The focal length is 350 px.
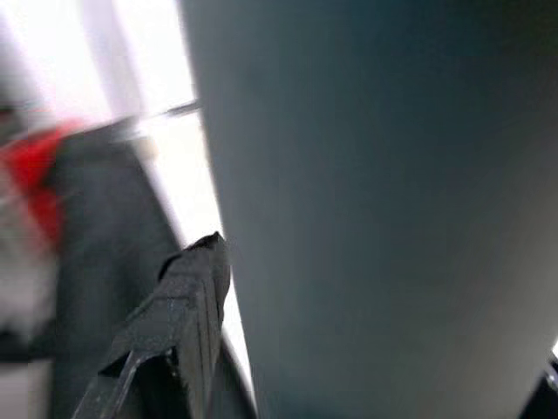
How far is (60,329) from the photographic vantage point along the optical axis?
28.6 centimetres

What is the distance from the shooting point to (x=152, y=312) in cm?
6.6

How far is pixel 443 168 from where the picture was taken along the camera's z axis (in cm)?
4.1

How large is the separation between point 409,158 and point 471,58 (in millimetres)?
12

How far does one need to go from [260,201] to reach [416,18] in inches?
1.13

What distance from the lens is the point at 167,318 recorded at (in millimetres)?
65

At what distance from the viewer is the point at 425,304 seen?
0.05m

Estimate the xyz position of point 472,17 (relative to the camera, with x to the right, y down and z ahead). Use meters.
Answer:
(0.019, -0.019, 0.035)

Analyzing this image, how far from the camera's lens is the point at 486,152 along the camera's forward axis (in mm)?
40

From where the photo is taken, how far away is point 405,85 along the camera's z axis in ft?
0.12

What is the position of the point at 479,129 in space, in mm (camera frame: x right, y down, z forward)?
(22, -9, 39)

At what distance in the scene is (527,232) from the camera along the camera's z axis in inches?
1.80

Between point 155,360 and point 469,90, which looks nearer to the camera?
point 469,90

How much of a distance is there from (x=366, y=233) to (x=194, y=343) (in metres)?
0.04

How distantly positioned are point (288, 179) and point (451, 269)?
25mm

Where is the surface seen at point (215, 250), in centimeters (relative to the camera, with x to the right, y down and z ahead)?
(-1.6, 1.1, 8.6)

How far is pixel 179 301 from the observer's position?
0.223 ft

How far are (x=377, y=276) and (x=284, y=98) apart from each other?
2.7 centimetres
